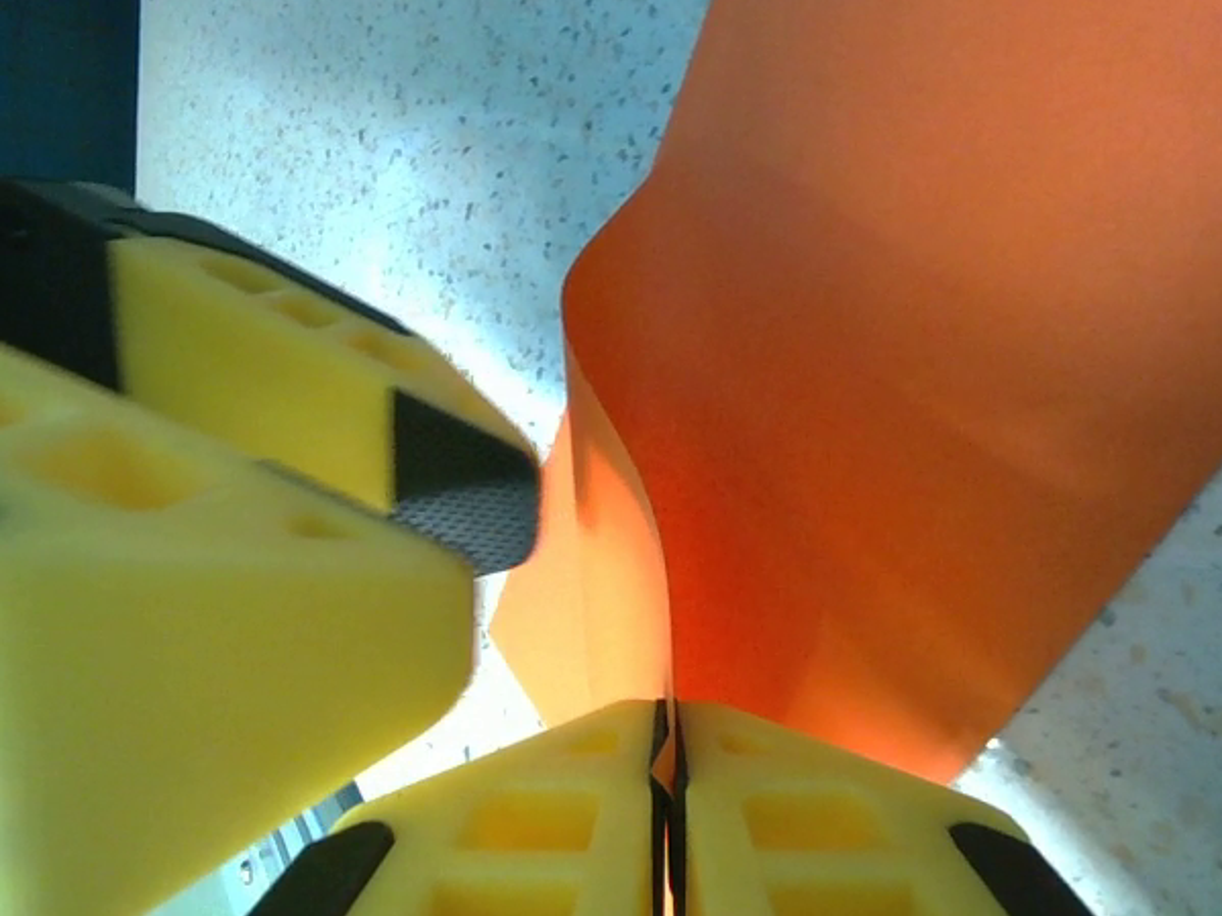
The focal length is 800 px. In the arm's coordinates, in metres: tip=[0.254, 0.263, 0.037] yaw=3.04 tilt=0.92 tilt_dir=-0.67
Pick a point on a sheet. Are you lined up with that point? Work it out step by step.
Sheet: pixel (957, 313)
Spot straight below the gripper: (667, 739)
Error right in the picture ≈ 0.020 m
Error up in the picture ≈ 0.050 m
Picture right, in the arm's axes = (cos(yaw), sin(yaw)) = (cos(3.04), sin(3.04)) = (-0.995, 0.101)
Picture up, in the arm's axes = (-sin(yaw), cos(yaw)) = (-0.101, -0.995)
Move = error right × picture right + error up × picture up = 0.020 × (-0.995, 0.101) + 0.050 × (-0.101, -0.995) = (-0.025, -0.048) m
Target = tip + move = (0.254, 0.263) + (-0.025, -0.048) = (0.229, 0.215) m
Length of the move = √((-0.025)² + (-0.048)²) = 0.054 m
Lined up (within 0.02 m)? 0.054 ≥ 0.02, so no
